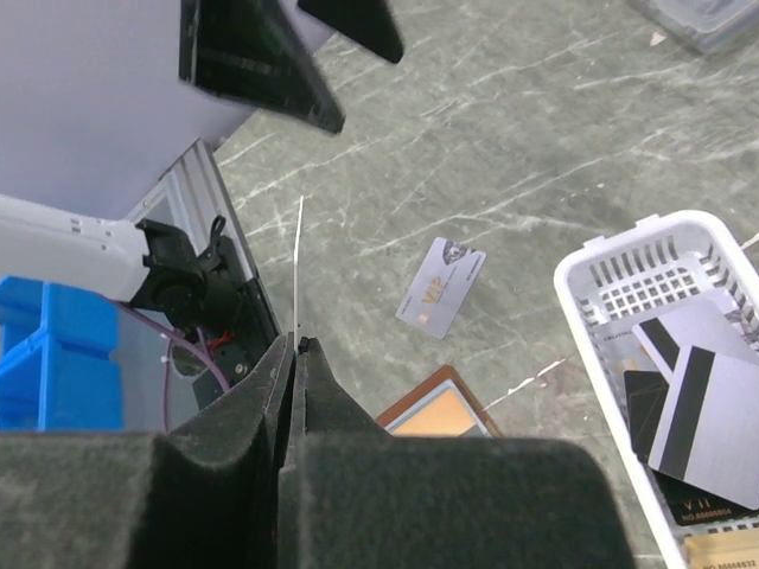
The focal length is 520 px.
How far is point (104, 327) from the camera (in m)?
0.717
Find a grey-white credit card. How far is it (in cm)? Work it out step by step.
Location: (453, 261)
Opposite edges: (419, 327), (461, 245)
Size in the image = √((461 - 419)² + (327 - 245)²) = 92 px
Physical size ≈ 8.4 cm
Depth = focal length × physical size / size in the image = 520 × 8.4 / 92 = 47.5 cm
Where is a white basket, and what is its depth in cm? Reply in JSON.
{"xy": [676, 257], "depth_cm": 36.7}
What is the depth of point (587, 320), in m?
0.365
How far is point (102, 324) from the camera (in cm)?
71.7
